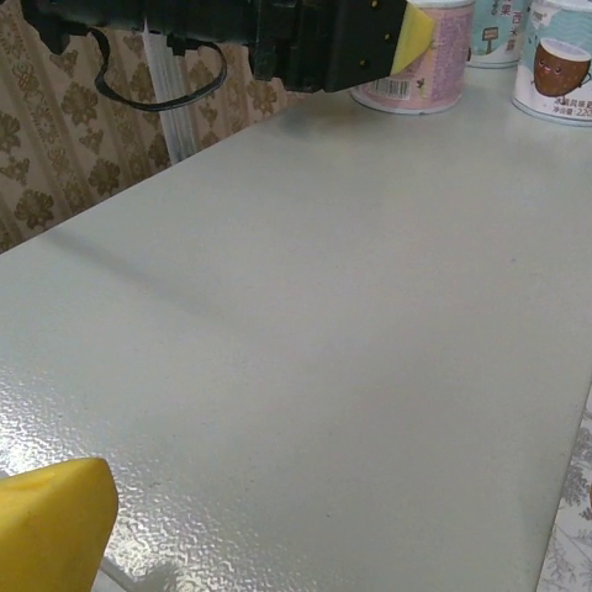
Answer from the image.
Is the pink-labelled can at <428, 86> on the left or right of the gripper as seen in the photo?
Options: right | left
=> right
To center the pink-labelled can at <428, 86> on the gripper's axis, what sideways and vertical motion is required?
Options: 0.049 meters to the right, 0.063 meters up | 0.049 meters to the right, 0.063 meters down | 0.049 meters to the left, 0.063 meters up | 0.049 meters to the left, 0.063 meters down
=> 0.049 meters to the right, 0.063 meters up
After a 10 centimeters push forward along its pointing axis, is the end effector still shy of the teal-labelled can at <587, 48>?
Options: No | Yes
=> Yes
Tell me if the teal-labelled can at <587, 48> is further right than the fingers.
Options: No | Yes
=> Yes
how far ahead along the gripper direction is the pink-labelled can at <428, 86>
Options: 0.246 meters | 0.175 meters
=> 0.246 meters
